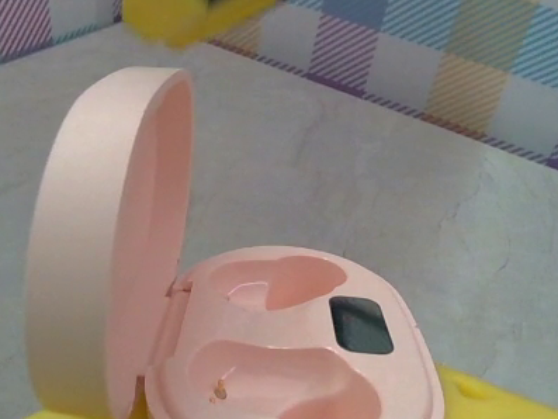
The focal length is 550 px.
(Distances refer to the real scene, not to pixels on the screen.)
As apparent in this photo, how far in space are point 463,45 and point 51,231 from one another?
0.719 m

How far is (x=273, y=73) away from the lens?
2.443 feet

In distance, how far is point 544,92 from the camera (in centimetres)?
67.5

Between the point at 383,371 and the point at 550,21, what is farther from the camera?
the point at 550,21

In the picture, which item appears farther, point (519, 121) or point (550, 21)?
point (519, 121)

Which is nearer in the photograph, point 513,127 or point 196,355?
point 196,355

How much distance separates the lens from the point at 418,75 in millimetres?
735

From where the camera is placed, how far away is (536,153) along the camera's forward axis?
0.716 metres

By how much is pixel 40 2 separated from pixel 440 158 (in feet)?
1.768

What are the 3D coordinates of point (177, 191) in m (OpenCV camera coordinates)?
(-0.018, -0.003, 0.100)

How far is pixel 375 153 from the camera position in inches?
24.22

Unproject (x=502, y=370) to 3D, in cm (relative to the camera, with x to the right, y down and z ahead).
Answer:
(16.1, 11.6, 39.6)

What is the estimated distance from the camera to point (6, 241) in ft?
1.375

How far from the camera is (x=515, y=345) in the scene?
1.373ft

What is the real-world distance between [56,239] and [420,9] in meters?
0.720

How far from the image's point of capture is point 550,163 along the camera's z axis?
0.714m

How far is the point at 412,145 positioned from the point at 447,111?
0.132 metres

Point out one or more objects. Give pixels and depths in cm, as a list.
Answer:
- pink charging case (298, 416): 7.2 cm
- small dark screen (360, 325): 8.3 cm
